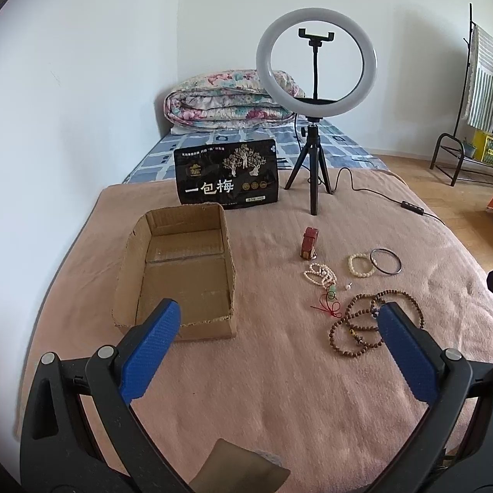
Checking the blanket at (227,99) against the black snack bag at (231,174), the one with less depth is the black snack bag.
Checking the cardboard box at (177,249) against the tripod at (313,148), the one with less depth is the cardboard box.
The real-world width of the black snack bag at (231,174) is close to 6.0 inches.
